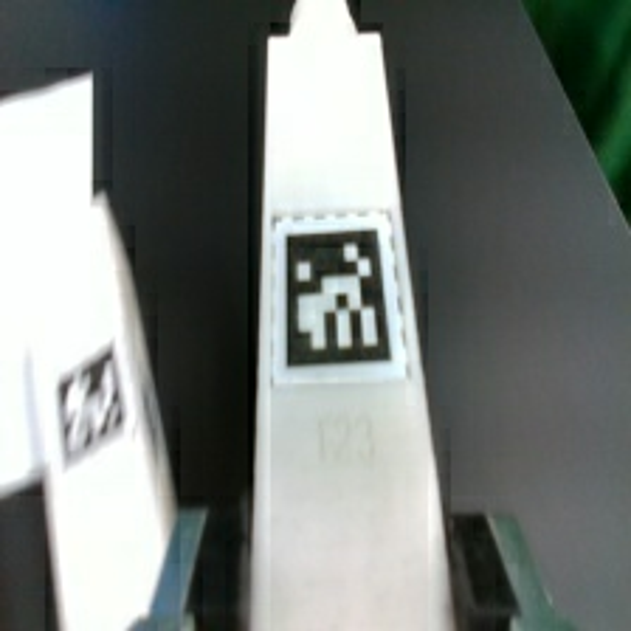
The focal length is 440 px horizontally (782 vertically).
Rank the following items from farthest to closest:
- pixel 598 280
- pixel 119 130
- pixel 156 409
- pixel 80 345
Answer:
pixel 119 130 > pixel 598 280 > pixel 156 409 > pixel 80 345

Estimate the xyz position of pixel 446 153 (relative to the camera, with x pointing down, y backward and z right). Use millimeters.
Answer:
(-43, -217, 62)

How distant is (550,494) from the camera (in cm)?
16.5

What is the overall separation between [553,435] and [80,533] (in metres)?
0.165

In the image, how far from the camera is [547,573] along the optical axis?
156mm

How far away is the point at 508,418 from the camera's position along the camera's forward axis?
0.571ft

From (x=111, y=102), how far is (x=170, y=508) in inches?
5.46

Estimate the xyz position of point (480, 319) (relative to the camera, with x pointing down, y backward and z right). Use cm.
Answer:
(0.2, -18.8, 6.8)

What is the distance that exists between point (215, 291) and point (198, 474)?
4.7 cm

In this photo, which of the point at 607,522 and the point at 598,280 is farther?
the point at 598,280

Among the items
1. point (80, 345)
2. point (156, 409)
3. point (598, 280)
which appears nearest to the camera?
point (80, 345)

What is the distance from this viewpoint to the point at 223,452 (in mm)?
170

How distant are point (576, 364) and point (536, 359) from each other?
16 mm

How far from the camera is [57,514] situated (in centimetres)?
13.4

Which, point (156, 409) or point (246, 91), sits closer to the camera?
point (156, 409)

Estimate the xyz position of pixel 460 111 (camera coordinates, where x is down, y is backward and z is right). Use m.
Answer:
(-0.057, -0.226, 0.071)

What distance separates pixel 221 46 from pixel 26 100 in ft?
0.334

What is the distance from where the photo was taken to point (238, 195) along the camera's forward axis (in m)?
0.211

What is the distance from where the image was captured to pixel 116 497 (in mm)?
135

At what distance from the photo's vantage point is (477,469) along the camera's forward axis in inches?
6.60

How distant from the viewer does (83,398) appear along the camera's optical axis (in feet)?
0.477

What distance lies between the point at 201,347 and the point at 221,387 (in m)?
0.014

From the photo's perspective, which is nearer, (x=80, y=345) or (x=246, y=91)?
(x=80, y=345)
